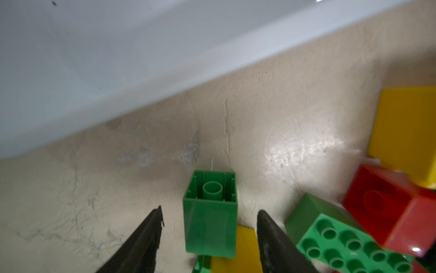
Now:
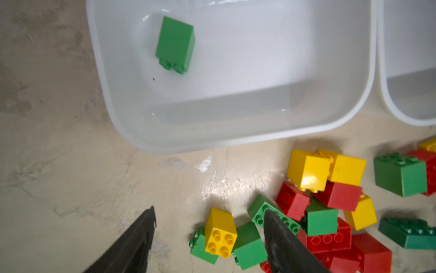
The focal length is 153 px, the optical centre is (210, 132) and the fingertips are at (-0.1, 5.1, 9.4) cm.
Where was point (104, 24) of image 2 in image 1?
out of view
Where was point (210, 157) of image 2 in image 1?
[197, 137]
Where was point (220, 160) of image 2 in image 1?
[216, 140]
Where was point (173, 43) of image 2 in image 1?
out of view
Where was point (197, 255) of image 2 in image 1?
out of view
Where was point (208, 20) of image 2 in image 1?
out of view
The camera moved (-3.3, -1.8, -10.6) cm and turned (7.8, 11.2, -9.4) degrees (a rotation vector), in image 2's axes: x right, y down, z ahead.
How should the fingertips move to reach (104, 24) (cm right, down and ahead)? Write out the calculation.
Match in image 1: out of view, so can't triangulate
Depth ≈ 13.3 cm
Right of the camera ≈ -9.2 cm
Down from the camera ≈ -8.8 cm
From the fingertips = (right, down, depth) - fingertips = (-9.2, -8.8, 13.3) - (-0.1, 5.1, 9.4) = (-9.1, -13.9, 3.9) cm
Between the fingers? no
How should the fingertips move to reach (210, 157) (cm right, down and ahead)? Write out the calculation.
Match in image 1: (197, 137)
Lens distortion: small
Corrected for the turn = (197, 137) rotated by (-7.8, -11.2, 9.4) degrees = (163, 154)
Shift in x = 163 - 210 = -47 px
Pixels from centre = 163 - 210 = -47 px
Depth = (focal length · move right - pixels from centre · move ahead) / shift = (153 · (-3.3) - (-47) · (-10.6)) / (-47) = (-504.9 - 498.2) / (-47) = -1003.1 / (-47) = 21.3 cm
Right of the camera ≈ 0.1 cm
Down from the camera ≈ 3.3 cm
From the fingertips = (right, down, depth) - fingertips = (0.1, 3.3, 21.3) - (-0.1, 5.1, 9.4) = (0.2, -1.8, 11.9) cm
Between the fingers? no
